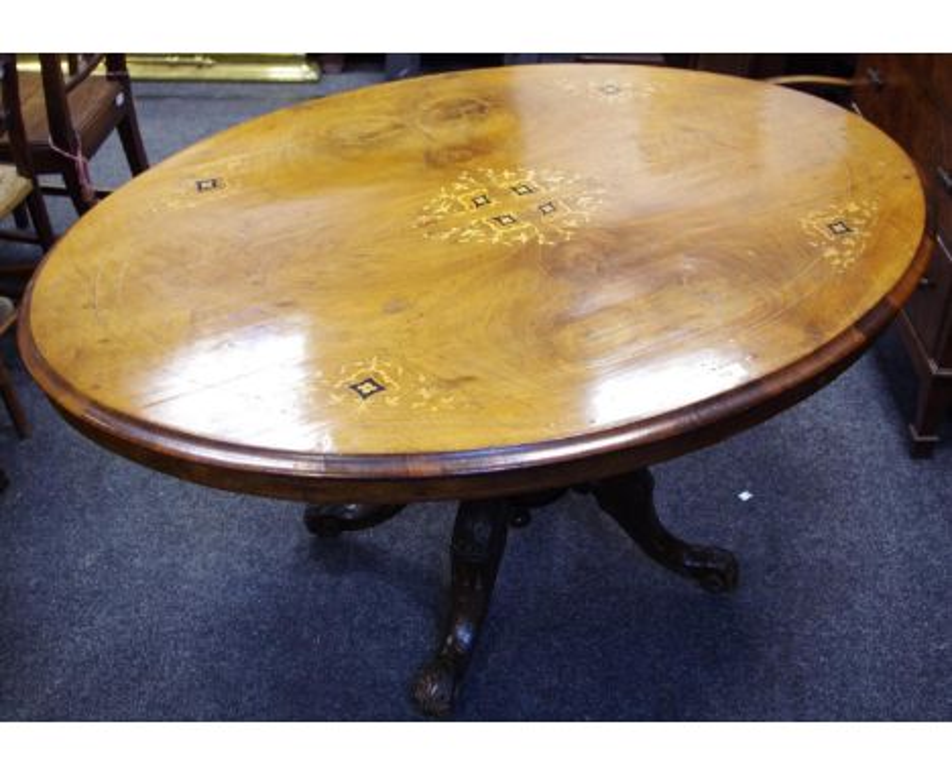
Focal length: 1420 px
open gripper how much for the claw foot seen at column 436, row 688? about 6 centimetres
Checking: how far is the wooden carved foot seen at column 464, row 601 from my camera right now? about 227 centimetres
